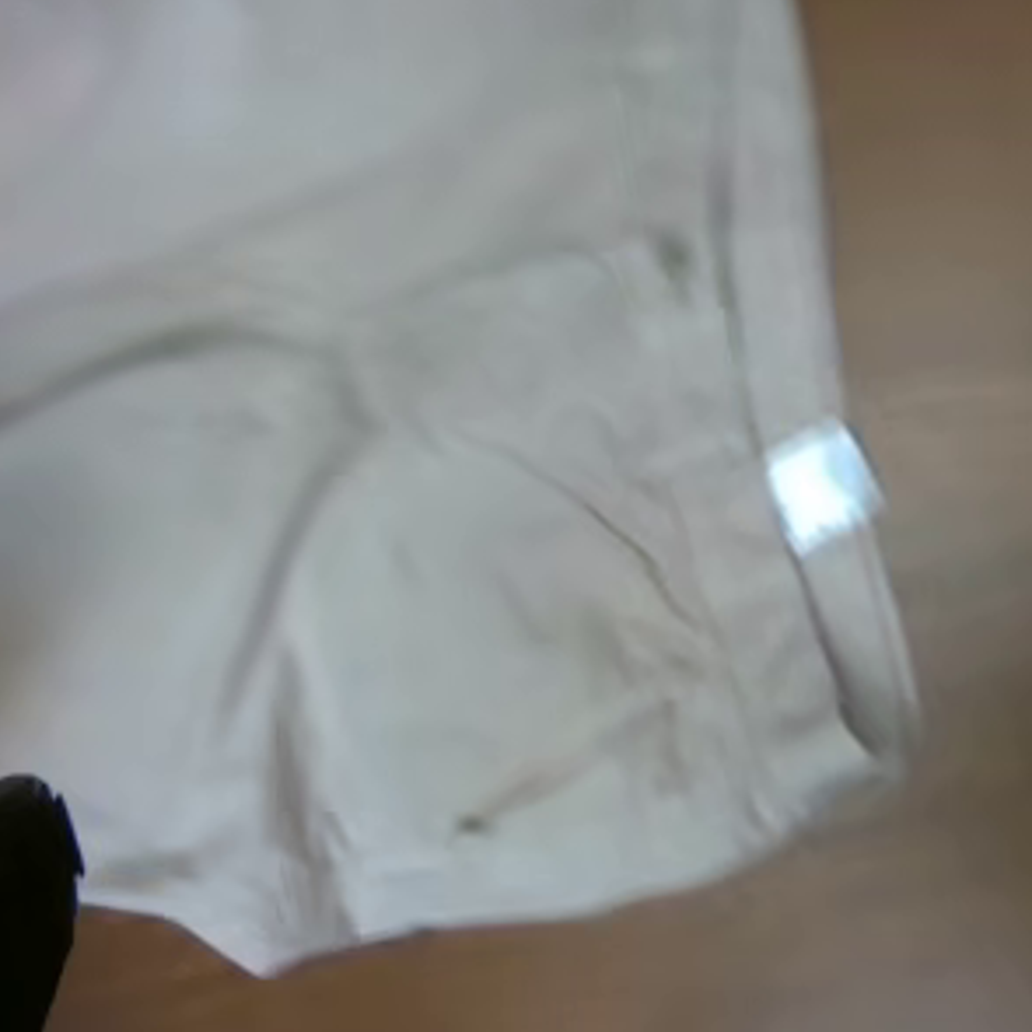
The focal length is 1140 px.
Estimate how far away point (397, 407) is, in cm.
53.8
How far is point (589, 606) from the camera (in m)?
0.50
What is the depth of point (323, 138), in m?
0.57
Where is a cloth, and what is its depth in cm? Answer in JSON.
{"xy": [320, 327], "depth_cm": 55.6}
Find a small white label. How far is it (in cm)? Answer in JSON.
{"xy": [816, 467], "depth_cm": 48.0}
